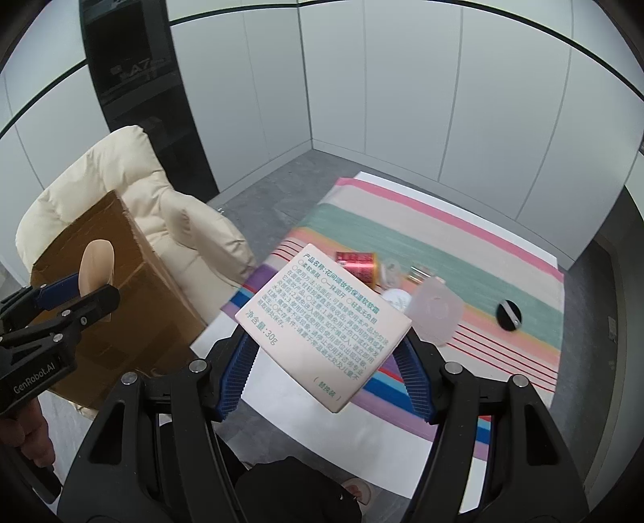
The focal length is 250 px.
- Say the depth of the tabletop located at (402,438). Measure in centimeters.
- About 25.0 centimeters from the camera.
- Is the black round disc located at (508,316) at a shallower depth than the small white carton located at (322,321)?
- no
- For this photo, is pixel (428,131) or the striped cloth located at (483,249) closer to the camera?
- The striped cloth located at (483,249) is in front.
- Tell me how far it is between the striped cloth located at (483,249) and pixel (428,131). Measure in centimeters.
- roughly 88.6 centimeters
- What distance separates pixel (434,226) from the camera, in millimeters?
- 478 millimeters or so.
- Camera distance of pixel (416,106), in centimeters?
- Depth: 99.7 centimeters.
